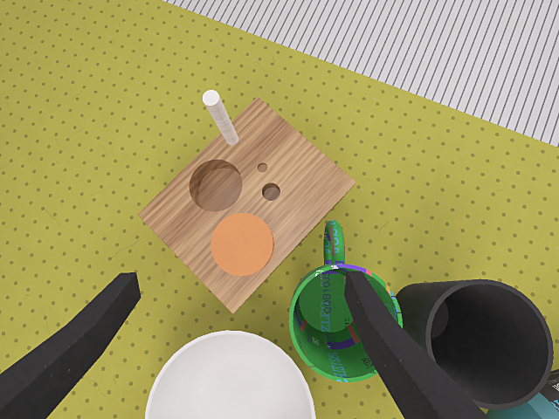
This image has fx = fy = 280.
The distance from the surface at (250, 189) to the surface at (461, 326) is 21.6 cm.
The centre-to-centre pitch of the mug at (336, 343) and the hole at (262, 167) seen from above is 13.0 cm.
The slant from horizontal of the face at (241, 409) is 0 deg.
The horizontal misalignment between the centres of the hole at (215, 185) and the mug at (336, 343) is 14.1 cm.
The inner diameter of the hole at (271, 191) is 1.5 cm.
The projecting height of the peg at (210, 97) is 6.5 cm.
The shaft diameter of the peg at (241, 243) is 4.8 cm.
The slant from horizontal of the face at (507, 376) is 83 deg.
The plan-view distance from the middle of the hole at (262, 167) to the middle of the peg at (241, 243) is 6.6 cm.
